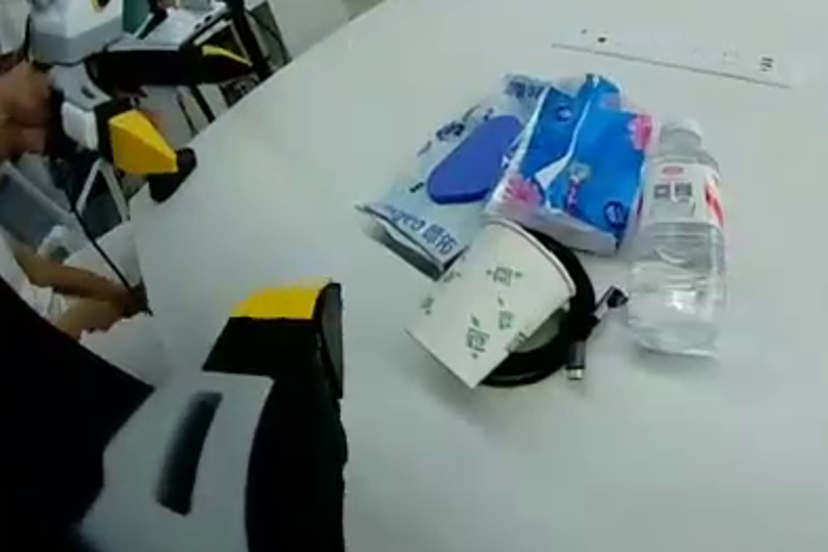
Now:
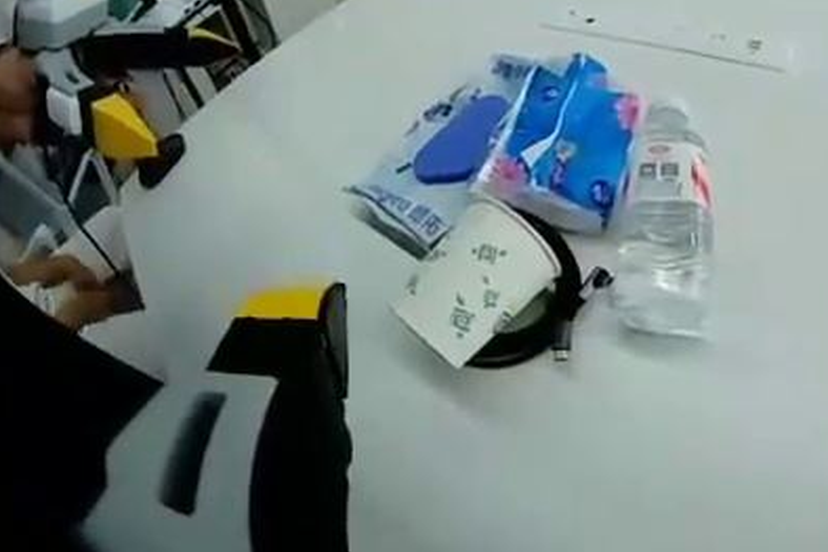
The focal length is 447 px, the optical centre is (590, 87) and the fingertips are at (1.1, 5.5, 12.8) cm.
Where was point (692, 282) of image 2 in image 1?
[705, 302]
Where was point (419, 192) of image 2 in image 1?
[432, 211]
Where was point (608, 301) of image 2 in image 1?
[622, 320]
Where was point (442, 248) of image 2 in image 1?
[457, 269]
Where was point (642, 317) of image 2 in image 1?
[655, 338]
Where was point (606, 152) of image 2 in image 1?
[619, 172]
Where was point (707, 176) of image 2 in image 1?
[720, 196]
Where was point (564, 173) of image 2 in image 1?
[577, 194]
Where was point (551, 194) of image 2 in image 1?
[565, 215]
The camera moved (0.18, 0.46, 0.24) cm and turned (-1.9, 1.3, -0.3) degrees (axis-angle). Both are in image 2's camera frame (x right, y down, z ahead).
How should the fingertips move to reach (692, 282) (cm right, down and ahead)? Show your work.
Same point in image 1: (705, 302)
Lens distortion: too large to triangulate
Depth by eye ≈ 24.5 cm
Right of the camera ≈ 6.1 cm
Down from the camera ≈ 11.7 cm
From the fingertips = (right, down, depth) - fingertips = (6.1, 11.7, 24.5) - (1.1, 5.5, 12.8) = (5.0, 6.2, 11.7) cm
Is that point where the fingertips would close? no
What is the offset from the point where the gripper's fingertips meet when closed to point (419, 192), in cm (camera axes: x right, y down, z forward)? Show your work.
Same point in image 1: (432, 211)
Lens distortion: small
With the camera's turn undone = (432, 211) rotated by (1.9, -1.3, 0.3) degrees = (421, 195)
Shift in y = 195 - 192 = 3 px, too small to triangulate
Depth by eye ≈ 33.8 cm
Right of the camera ≈ -14.0 cm
Down from the camera ≈ 8.5 cm
From the fingertips = (right, down, depth) - fingertips = (-14.0, 8.5, 33.8) - (1.1, 5.5, 12.8) = (-15.1, 3.0, 21.0) cm
Is that point where the fingertips would close? no
